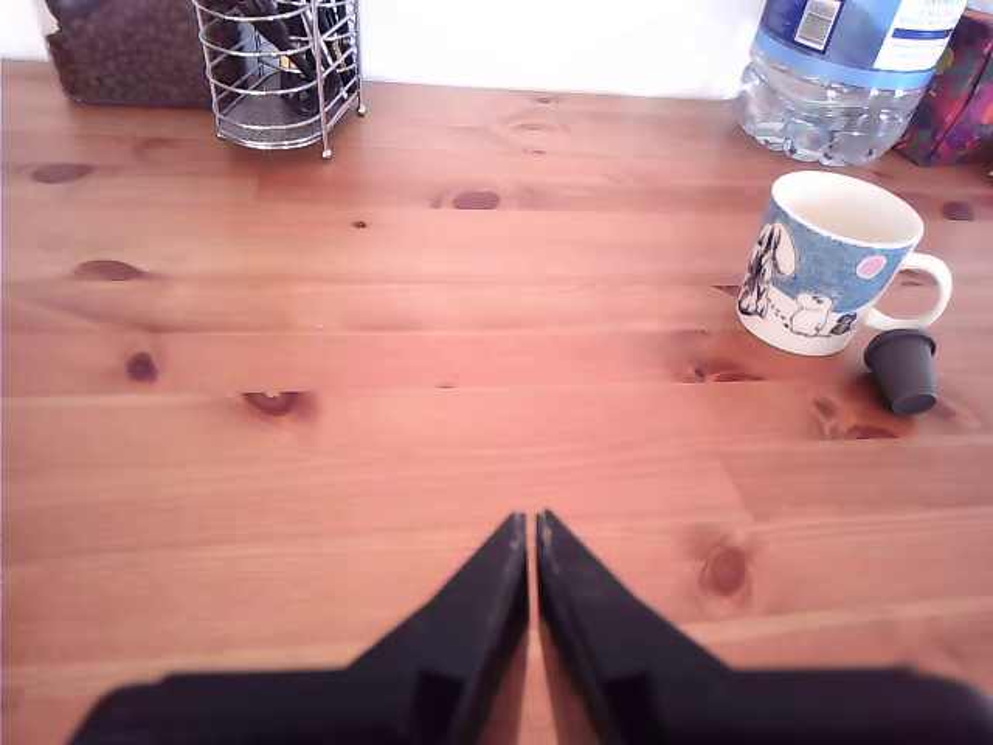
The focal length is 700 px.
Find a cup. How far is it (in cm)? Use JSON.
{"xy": [835, 236], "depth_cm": 36.8}
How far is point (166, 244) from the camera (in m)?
0.414
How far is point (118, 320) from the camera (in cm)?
36.2
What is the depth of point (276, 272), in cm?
40.5
